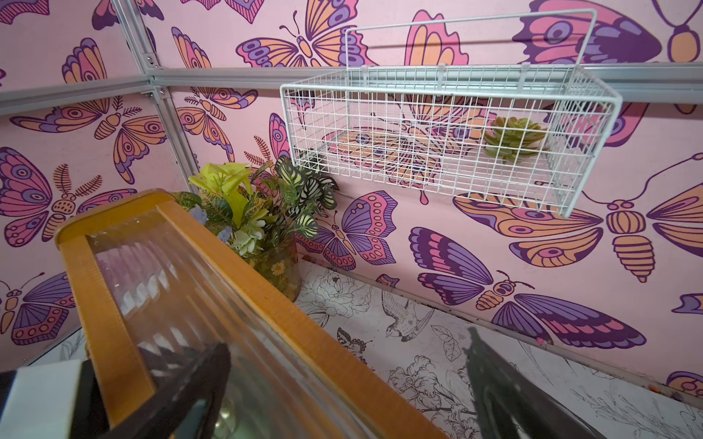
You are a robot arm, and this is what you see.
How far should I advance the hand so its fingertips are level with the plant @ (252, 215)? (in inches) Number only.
12.5
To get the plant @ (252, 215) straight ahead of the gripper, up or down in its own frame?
down
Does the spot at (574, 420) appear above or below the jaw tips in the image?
below
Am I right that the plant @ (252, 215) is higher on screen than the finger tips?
yes
